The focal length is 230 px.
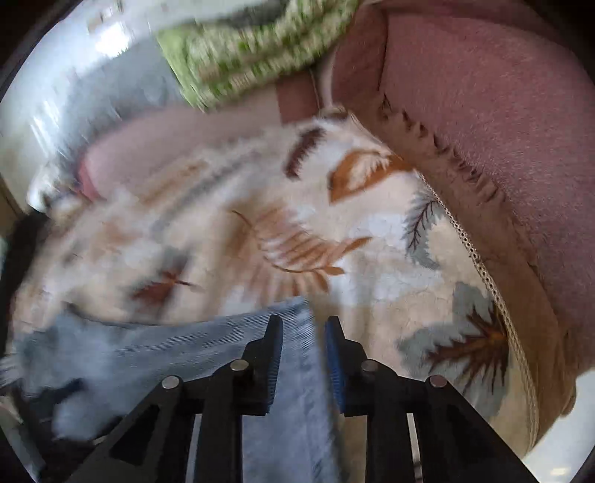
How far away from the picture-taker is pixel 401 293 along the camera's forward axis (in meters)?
0.206

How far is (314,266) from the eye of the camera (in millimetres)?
241

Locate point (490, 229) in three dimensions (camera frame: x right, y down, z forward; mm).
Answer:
(256, -43, 229)

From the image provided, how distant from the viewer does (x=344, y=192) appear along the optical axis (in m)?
0.302

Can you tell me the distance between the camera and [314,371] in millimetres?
164

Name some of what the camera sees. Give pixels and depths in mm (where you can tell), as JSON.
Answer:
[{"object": "pants", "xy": [297, 371], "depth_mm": 166}, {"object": "pink sofa backrest", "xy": [501, 130]}, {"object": "brown fringed cover", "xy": [464, 178], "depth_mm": 277}]

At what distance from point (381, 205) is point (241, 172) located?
23.5 cm

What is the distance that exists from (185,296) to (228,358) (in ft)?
0.320

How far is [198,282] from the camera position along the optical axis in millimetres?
240

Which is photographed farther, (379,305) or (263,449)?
(379,305)

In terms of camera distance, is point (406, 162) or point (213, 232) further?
point (406, 162)

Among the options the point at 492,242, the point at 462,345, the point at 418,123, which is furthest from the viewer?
the point at 418,123

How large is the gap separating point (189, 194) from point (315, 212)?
0.769ft

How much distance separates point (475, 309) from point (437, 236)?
0.099 metres

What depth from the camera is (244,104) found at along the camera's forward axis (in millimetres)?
445

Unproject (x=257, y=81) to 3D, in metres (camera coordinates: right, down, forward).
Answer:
(-0.097, -0.397, 0.385)

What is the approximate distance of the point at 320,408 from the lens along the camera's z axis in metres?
0.147

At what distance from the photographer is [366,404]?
63 mm
